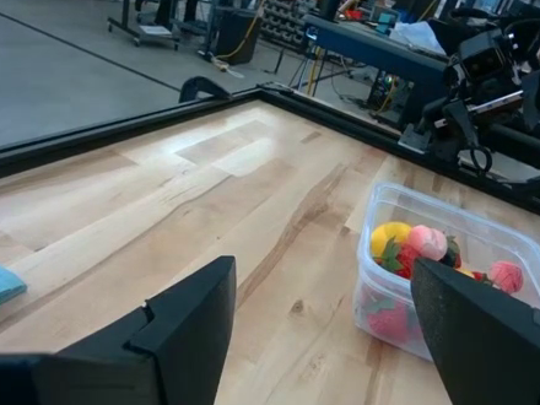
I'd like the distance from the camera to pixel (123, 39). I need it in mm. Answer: 3769 millimeters
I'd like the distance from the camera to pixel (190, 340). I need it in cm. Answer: 7.1 centimeters
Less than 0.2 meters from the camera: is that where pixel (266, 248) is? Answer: no
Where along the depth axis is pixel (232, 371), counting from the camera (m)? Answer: 0.261 meters
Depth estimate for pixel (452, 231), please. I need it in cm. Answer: 41.6 centimeters
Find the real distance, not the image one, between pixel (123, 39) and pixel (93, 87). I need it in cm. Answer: 141.0 centimeters
